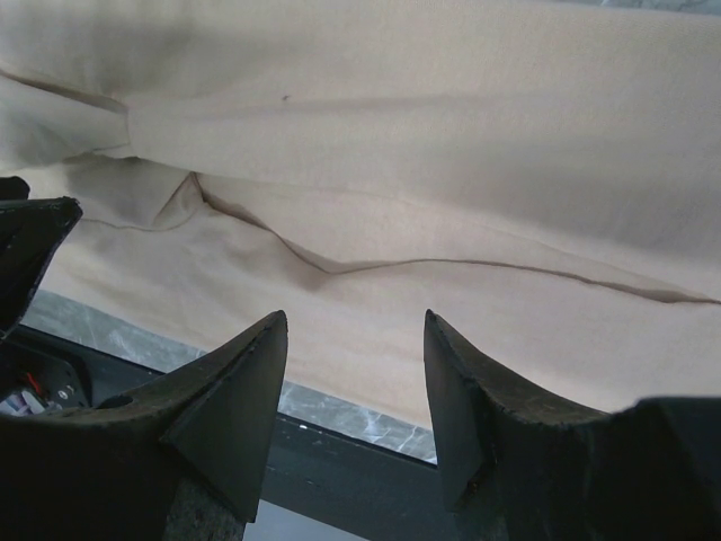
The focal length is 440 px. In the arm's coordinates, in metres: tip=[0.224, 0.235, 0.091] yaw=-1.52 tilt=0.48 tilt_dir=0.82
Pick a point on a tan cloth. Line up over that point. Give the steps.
Tan cloth: at (499, 166)
Where the gripper would land: (416, 228)
Gap right in the picture ≈ 0.034 m
Gap up in the picture ≈ 0.035 m
Picture right, in the arm's axes = (cos(yaw), sin(yaw)) = (cos(-1.52), sin(-1.52)) = (0.051, -0.999)
Picture up, in the arm's axes = (-sin(yaw), cos(yaw)) = (0.999, 0.051)
Move = gap right × picture right + gap up × picture up = 0.034 × (0.051, -0.999) + 0.035 × (0.999, 0.051) = (0.037, -0.032) m
New position = tip + move = (0.224, 0.235) + (0.037, -0.032) = (0.261, 0.203) m
Length of the move = √(0.037² + (-0.032)²) = 0.049 m
Lined up to begin with (within 0.02 m)? 0.049 ≥ 0.02, so no
